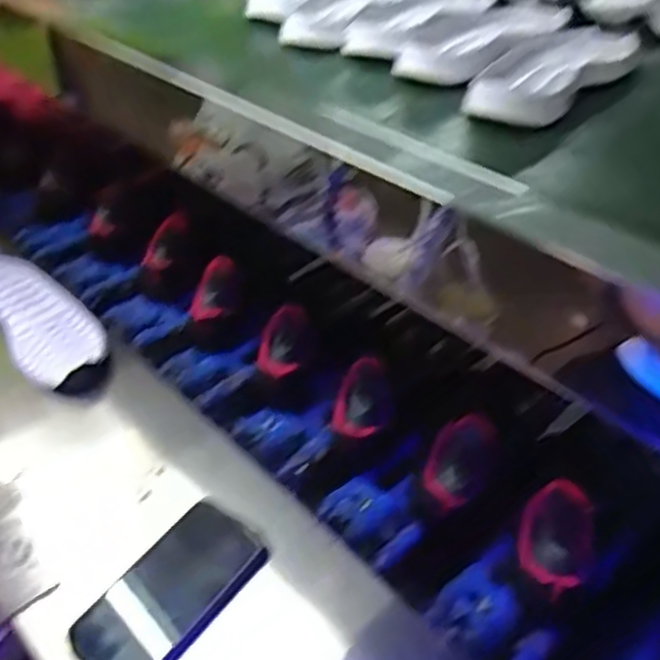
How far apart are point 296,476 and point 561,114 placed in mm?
438

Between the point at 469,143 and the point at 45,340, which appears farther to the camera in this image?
the point at 45,340

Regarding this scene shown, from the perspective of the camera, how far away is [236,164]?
1.15m

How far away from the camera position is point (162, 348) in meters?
0.92

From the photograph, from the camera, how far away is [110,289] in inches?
41.11

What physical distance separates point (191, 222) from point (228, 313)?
0.16 m

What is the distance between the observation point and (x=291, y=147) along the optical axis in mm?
1100

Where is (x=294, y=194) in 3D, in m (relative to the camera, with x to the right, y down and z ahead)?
(-0.057, -0.213, 1.097)

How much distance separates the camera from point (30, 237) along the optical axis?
112.8 cm

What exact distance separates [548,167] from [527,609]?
38.1 centimetres

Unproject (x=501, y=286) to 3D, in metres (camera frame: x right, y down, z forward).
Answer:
(0.246, -0.063, 1.014)

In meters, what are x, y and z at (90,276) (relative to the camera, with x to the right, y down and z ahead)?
(-0.360, -0.080, 1.045)

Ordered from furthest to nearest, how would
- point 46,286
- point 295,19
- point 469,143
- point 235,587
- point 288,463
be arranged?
point 46,286
point 288,463
point 295,19
point 235,587
point 469,143

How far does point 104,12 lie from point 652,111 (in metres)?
0.68

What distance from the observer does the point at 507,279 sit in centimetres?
101.0

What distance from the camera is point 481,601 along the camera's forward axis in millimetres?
627

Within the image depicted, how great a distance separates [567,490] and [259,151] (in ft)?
2.45

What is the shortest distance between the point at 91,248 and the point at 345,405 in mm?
530

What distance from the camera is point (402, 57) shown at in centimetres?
58.4

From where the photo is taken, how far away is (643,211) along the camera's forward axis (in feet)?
1.42

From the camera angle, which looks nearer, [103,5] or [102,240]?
[103,5]

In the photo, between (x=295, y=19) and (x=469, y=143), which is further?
(x=295, y=19)

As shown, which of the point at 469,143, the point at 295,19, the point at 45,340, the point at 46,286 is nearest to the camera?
the point at 469,143
